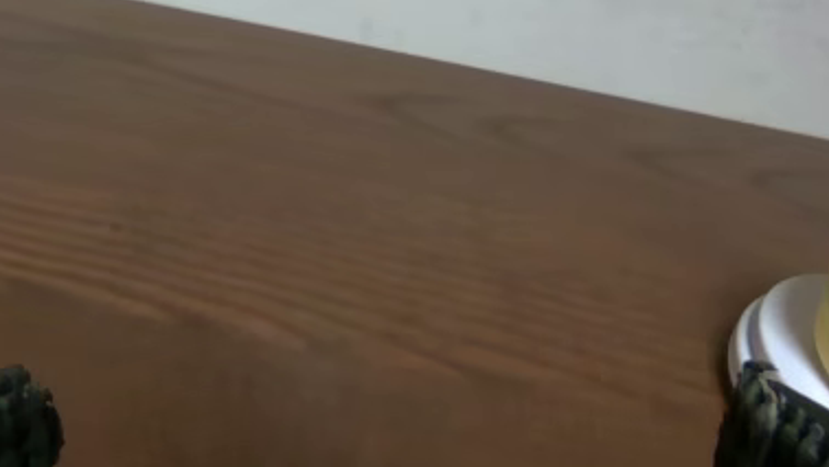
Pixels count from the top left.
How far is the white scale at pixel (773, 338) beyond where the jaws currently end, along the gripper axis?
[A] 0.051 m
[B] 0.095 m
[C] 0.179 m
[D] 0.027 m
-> C
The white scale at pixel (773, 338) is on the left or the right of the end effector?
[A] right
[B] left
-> A
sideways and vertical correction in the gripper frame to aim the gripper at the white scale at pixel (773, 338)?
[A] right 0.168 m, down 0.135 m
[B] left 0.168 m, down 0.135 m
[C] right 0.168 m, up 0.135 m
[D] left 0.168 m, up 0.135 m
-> A
